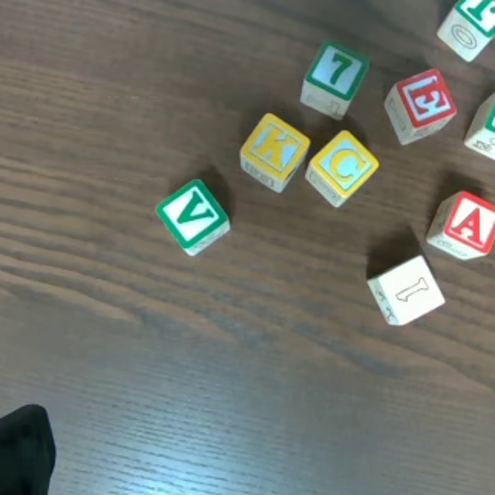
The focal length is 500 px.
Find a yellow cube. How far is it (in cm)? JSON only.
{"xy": [342, 166], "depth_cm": 28.3}
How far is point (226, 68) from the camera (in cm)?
31.6
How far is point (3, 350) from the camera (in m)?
0.289
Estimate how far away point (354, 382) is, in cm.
30.0
